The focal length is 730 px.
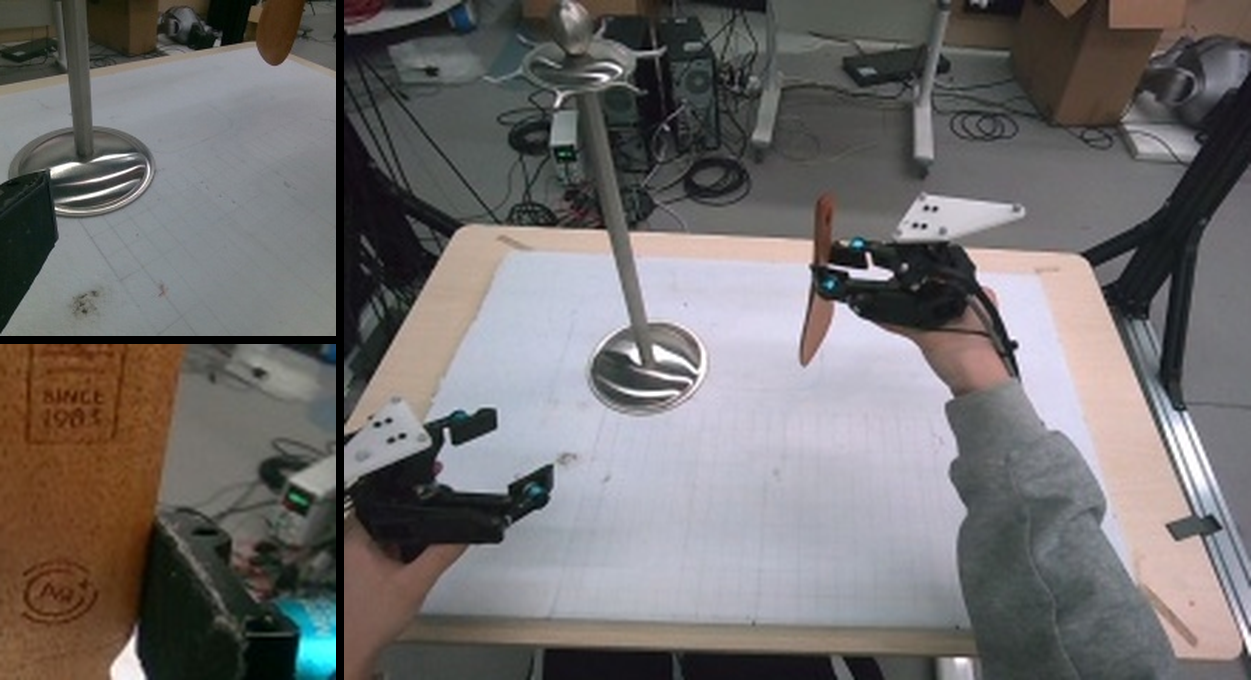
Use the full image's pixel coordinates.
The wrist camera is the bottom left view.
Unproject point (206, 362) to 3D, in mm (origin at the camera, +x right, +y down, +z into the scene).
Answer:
(115, -511, 2648)

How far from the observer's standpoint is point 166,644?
0.093 meters

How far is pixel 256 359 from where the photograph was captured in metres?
2.679

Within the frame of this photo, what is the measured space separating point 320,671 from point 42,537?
0.114 feet

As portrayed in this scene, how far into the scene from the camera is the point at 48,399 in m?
0.084

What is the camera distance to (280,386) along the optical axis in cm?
256.9

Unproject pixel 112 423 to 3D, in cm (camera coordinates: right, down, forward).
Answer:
(-0.7, -1.0, 8.8)

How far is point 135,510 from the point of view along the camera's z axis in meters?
0.093

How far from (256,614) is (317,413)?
2463 mm

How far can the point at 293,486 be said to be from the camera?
172.6 centimetres

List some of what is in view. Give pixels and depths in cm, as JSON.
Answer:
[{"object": "spatula", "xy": [72, 564], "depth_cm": 9.3}]

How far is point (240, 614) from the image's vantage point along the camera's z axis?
7.7 cm

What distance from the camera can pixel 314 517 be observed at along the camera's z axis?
5.625 feet
